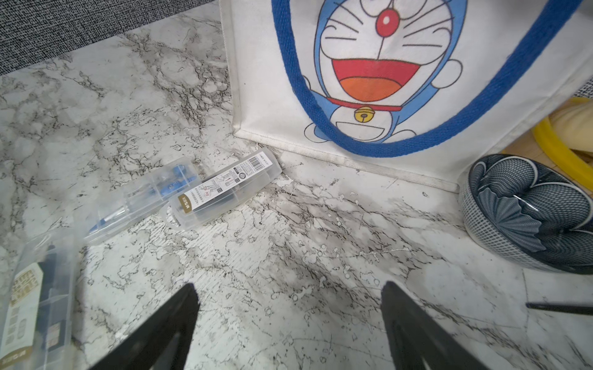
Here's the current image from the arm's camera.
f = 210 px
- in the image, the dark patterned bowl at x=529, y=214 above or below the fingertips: above
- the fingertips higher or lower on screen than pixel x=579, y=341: higher
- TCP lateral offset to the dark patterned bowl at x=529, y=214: 26.2 centimeters right
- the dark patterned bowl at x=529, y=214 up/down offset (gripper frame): 4.6 centimeters down
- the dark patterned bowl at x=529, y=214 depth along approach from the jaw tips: 12.7 centimeters
